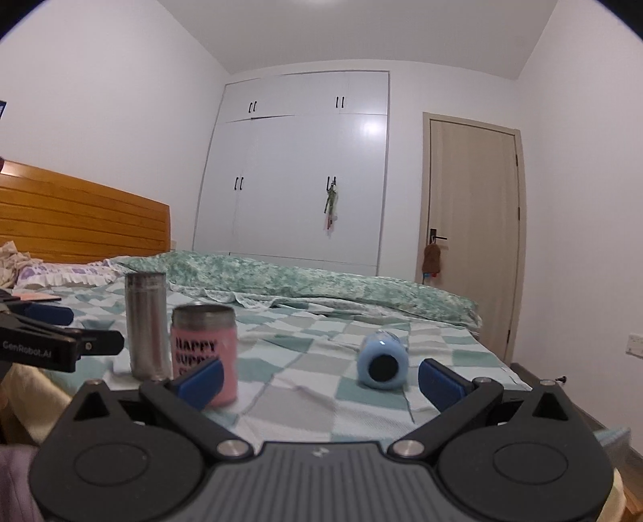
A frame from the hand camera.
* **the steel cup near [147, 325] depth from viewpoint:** 35 cm
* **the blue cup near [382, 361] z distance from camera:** 43 cm
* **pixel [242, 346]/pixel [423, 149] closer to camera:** pixel [242, 346]
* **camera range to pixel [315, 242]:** 243 cm
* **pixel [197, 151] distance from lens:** 249 cm
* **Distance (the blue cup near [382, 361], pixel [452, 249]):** 204 cm
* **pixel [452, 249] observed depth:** 220 cm
